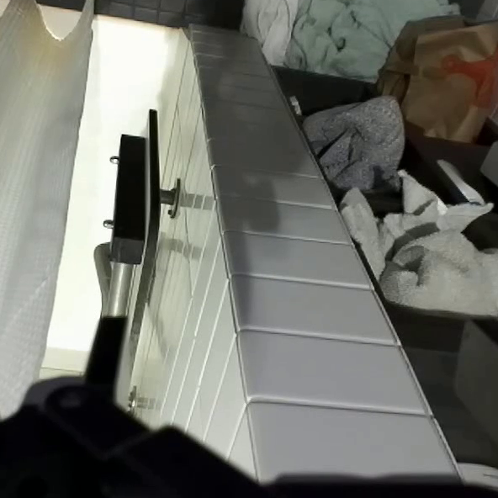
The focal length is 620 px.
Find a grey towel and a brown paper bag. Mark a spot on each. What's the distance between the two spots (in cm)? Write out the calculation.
Grey towel: pixel (355, 135), depth ≈ 93.9 cm
Brown paper bag: pixel (437, 73), depth ≈ 105.5 cm
Difference across the image ≈ 21.7 cm
Depth difference = 105.5 − 93.9 = 11.6 cm
Straight-line distance = √(difference across the image² + depth difference²) = √(21.7² + 11.6²) = 24.6 cm
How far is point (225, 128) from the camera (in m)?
0.826
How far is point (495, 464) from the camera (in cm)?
66.1
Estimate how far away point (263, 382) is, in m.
0.447
